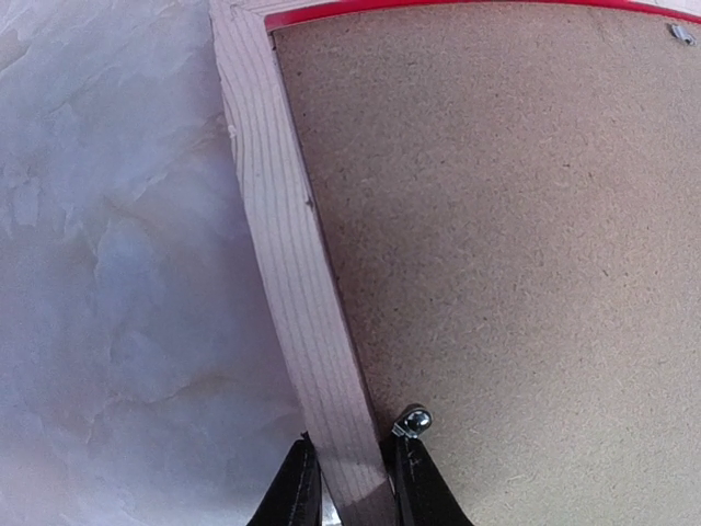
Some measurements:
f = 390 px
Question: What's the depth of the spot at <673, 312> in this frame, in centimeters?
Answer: About 10.6 centimeters from the camera.

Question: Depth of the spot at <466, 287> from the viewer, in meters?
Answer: The spot at <466, 287> sits about 0.104 meters away.

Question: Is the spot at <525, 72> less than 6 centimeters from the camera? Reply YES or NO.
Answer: NO

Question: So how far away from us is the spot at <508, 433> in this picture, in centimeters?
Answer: That's 10.2 centimeters.

